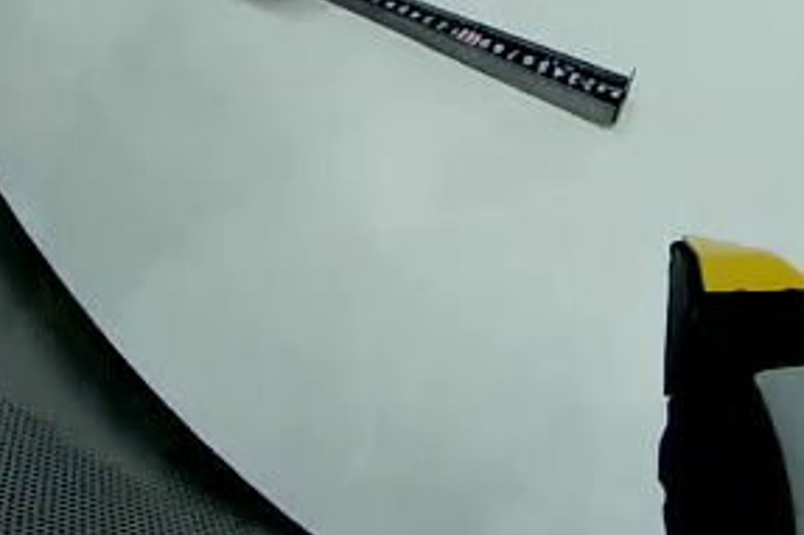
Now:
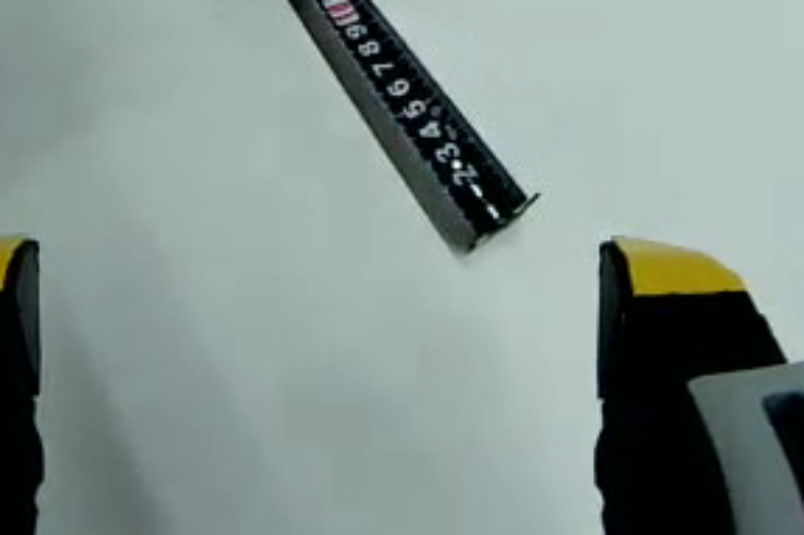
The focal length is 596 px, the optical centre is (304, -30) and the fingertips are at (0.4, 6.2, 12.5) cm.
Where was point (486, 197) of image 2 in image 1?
[610, 85]
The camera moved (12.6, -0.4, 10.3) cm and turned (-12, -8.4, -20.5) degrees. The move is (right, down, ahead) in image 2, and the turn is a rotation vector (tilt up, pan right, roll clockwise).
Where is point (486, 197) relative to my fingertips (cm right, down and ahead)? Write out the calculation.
Same point in image 1: (610, 85)
Lens distortion: too large to triangulate
Depth: about 17.3 cm
Right of the camera: about 5.7 cm
Down from the camera: about 7.2 cm
From the fingertips = (right, down, depth) - fingertips = (5.7, 7.2, 17.3) - (0.4, 6.2, 12.5) = (5.3, 1.0, 4.8) cm
Would closing now pinch that exact spot? no
